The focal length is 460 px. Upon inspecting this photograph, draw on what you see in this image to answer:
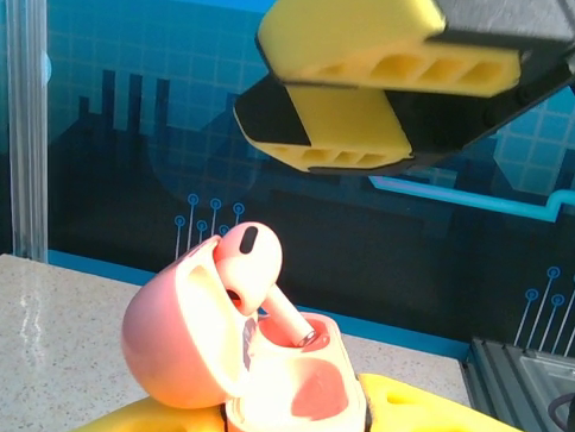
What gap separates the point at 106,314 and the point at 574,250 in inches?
25.23

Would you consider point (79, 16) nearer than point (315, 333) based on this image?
No

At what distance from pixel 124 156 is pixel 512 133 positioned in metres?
0.563

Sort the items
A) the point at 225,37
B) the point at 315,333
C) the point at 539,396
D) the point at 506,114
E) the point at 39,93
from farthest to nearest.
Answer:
the point at 39,93
the point at 225,37
the point at 539,396
the point at 506,114
the point at 315,333

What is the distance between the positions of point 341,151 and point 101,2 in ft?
2.101

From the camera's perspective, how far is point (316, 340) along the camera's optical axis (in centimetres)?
9.3

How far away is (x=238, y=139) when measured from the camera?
2.238 ft

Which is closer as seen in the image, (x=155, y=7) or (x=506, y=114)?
(x=506, y=114)

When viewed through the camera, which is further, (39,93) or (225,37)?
(39,93)

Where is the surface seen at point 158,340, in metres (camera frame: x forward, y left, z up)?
(0.061, 0.017, -0.017)

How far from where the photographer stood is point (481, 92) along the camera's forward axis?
125 millimetres

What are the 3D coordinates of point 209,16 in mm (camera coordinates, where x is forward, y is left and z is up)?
(646, 107, 275)

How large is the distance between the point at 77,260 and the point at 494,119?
76.1 centimetres

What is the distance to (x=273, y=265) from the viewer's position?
10.2 cm

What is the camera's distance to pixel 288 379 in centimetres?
7.7

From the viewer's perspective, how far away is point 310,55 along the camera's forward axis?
106mm

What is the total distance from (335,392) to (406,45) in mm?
72

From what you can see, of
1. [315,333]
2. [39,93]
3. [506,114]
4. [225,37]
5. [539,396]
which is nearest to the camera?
[315,333]

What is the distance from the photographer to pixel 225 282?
0.092m

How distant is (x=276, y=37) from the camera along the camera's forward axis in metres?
0.110

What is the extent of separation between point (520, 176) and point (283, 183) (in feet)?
1.076

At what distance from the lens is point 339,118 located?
0.512 ft

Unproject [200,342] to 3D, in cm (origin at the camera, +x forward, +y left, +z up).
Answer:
(6.1, 1.1, -1.7)
